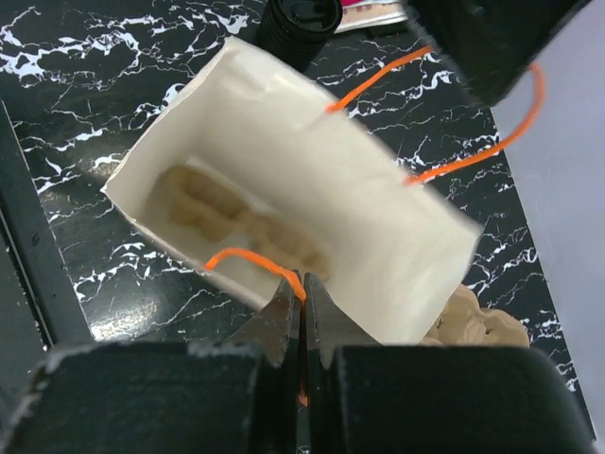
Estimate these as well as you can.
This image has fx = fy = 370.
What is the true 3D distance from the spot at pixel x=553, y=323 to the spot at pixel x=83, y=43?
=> ~86 cm
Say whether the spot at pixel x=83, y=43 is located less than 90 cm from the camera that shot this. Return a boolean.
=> true
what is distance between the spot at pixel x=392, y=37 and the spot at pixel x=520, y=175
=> ~33 cm
